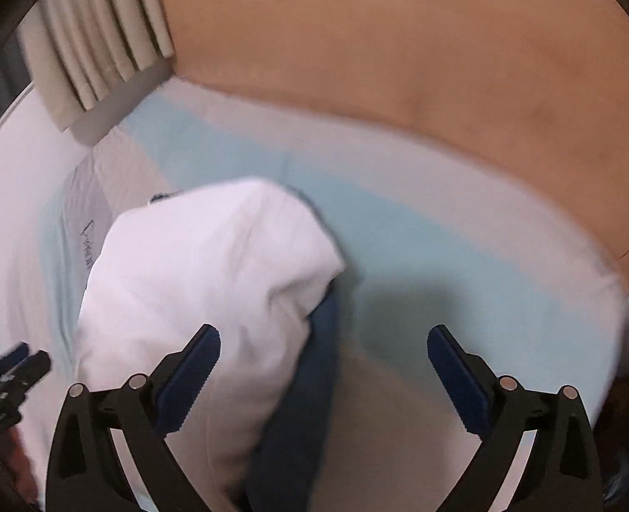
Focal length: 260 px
Need depth of the surface at [250, 81] from the camera.
Answer: 0.438 m
Next: the surface at [388, 65] or the surface at [150, 384], which is closer to the camera?
Answer: the surface at [150, 384]
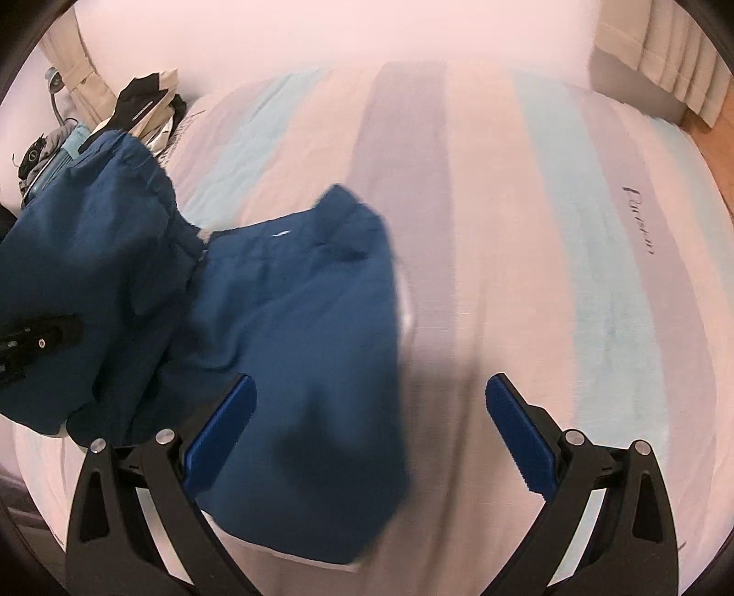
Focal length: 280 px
Need depth of the surface at [517, 271] from the camera.
Answer: 0.269 m
Next: the surface at [220, 437] or the surface at [384, 217], which is closer to the camera?
Answer: the surface at [220, 437]
